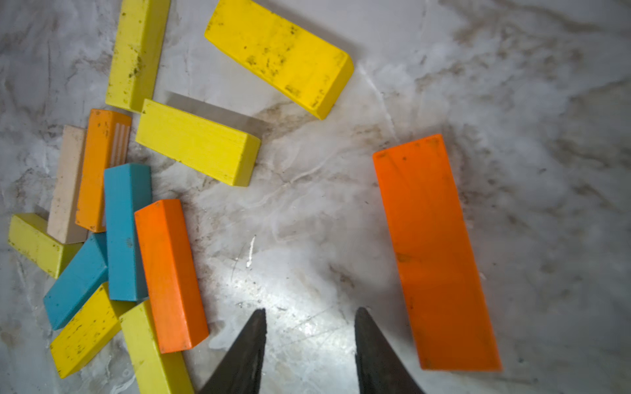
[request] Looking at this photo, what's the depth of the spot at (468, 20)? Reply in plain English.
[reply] Looking through the camera, the spot at (468, 20) is about 10 centimetres away.
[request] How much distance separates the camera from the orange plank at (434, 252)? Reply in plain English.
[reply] By my estimate, the orange plank at (434, 252) is 9 centimetres from the camera.
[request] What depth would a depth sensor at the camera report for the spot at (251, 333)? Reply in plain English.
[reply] By my estimate, the spot at (251, 333) is 8 centimetres from the camera.
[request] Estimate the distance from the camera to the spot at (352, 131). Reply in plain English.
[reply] From the lens, the spot at (352, 131) is about 12 centimetres away.
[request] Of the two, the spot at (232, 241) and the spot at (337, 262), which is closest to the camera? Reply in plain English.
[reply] Between the spot at (337, 262) and the spot at (232, 241), the nearer to the camera turns out to be the spot at (337, 262).
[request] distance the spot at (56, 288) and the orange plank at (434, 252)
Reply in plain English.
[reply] The spot at (56, 288) and the orange plank at (434, 252) are 28 centimetres apart.
